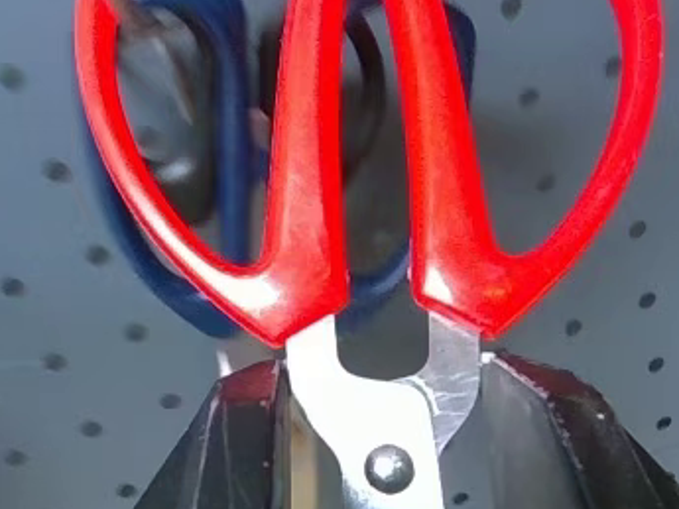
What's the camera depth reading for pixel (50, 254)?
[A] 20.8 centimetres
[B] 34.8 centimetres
[A]
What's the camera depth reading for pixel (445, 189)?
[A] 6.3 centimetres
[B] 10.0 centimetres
[B]
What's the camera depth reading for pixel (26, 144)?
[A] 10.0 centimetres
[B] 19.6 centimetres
[B]
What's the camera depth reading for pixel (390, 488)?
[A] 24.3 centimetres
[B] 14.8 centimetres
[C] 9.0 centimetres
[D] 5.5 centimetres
[C]
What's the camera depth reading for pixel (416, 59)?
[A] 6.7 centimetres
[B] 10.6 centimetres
[B]
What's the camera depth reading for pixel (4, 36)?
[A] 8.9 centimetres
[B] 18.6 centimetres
[B]
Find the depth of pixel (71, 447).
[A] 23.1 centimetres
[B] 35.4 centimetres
[A]
